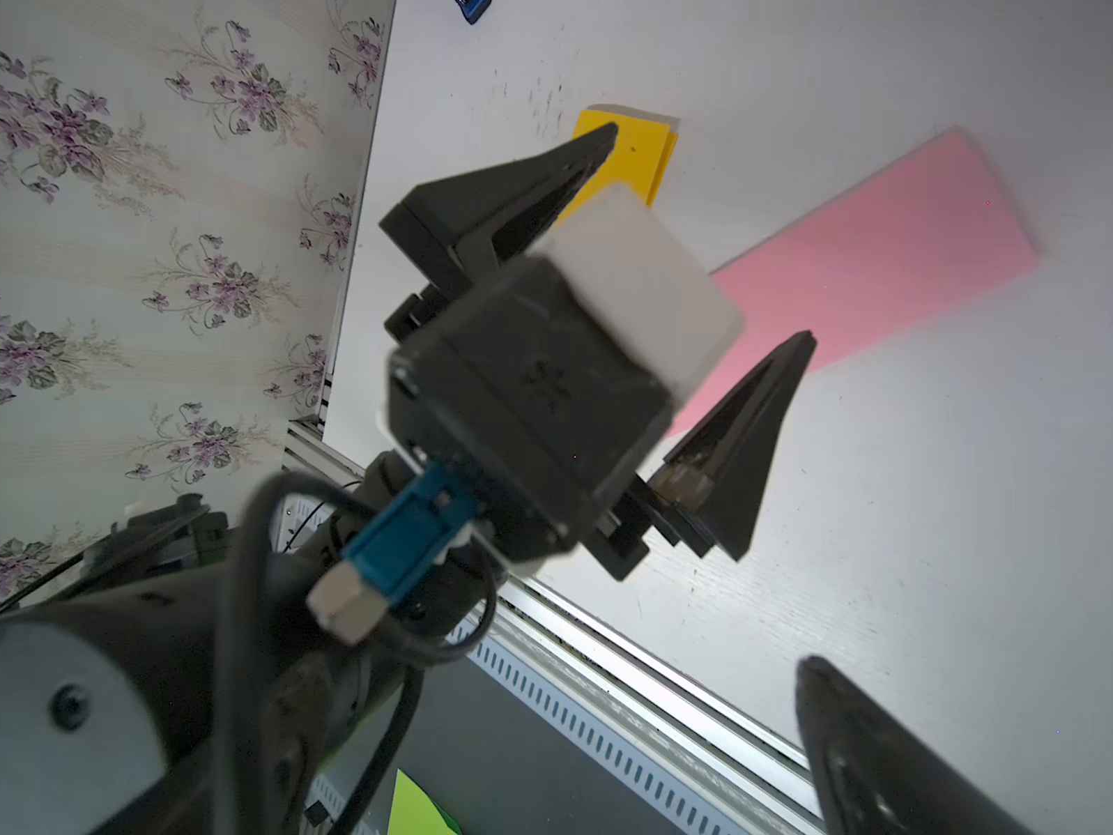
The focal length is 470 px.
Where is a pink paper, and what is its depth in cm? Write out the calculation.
Pixel: (917, 240)
Opposite edges: (793, 223), (857, 351)
Size in pixels = sqrt((857 - 793)**2 + (351 - 223)**2) = 143 px
True size ~ 10.7 cm
Distance from the camera = focal length * true size / size in pixels = 470 * 10.7 / 143 = 35.2 cm
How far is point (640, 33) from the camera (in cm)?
44.2
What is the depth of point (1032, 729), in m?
0.32
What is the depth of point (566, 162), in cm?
14.8
